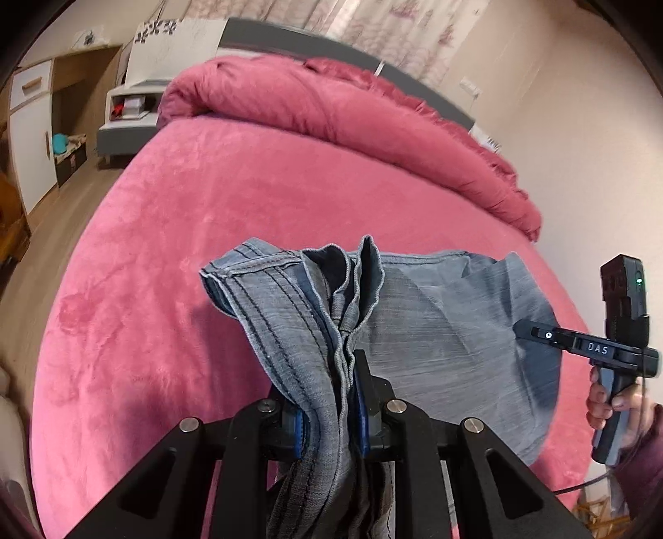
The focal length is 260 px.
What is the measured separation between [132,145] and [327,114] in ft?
3.388

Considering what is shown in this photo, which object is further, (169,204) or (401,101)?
(401,101)

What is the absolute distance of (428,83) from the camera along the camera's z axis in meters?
1.218

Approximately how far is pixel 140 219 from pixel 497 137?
2.651m

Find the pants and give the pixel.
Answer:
(435,332)

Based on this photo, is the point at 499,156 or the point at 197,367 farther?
the point at 499,156

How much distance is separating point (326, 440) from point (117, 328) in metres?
0.188

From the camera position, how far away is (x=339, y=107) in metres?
0.511

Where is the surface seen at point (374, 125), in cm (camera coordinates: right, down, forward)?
(12.0, -41.8, 55.0)

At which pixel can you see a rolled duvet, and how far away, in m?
[332,104], 0.506 m

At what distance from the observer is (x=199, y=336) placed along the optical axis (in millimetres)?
181

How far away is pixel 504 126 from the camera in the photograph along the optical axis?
157.6 centimetres

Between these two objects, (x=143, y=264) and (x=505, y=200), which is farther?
(x=505, y=200)

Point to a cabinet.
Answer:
[33, 125]

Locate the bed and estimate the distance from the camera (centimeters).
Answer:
(187,216), 25.4 centimeters

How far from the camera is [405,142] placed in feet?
1.937

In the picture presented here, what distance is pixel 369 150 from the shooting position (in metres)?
0.591

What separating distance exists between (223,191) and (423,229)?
1.118 ft

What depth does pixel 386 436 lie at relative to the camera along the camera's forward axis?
0.069 meters

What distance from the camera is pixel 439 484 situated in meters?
0.044

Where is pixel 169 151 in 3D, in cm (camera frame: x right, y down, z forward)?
(-27.5, -23.9, 33.3)
